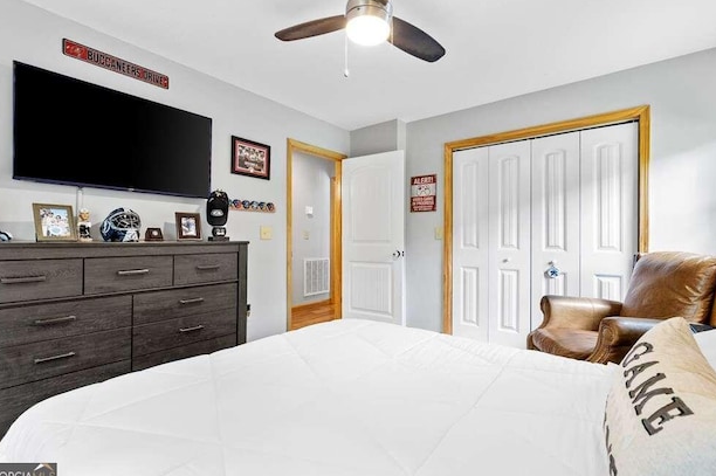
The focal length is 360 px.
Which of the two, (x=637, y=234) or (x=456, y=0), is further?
(x=637, y=234)

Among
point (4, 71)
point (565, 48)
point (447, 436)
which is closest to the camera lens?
point (447, 436)

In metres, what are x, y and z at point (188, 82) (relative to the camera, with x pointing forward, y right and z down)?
(2.68, -1.27, -1.17)

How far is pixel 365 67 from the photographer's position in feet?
8.72

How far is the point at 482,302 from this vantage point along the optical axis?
11.1ft

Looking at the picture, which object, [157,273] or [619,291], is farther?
[619,291]

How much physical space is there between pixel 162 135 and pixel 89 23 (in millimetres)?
709

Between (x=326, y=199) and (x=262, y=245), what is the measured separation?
9.03 feet

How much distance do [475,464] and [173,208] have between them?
256 cm

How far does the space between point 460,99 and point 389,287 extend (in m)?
1.93

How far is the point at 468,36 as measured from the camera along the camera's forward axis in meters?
2.25

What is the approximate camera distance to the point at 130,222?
2.17 m

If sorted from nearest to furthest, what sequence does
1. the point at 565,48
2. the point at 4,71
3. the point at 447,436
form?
the point at 447,436, the point at 4,71, the point at 565,48

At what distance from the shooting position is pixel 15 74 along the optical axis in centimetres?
188

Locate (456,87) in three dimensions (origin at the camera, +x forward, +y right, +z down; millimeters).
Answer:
(2993, 825, -1262)

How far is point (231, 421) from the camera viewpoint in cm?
83

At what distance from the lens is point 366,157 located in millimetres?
3830

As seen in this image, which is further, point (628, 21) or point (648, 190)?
point (648, 190)

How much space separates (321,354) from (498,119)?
2.87 m

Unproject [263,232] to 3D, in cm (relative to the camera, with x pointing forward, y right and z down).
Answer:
(321, -85, -5)

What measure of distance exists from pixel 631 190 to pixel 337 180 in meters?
2.74

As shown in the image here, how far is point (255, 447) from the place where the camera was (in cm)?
73

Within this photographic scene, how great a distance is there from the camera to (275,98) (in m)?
3.27
